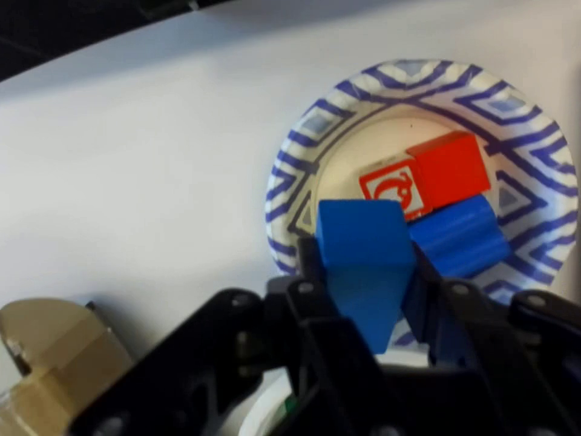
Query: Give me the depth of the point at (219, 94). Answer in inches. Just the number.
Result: 9.8
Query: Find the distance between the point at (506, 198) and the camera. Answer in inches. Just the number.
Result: 9.9
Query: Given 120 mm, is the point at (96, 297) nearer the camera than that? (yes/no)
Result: No
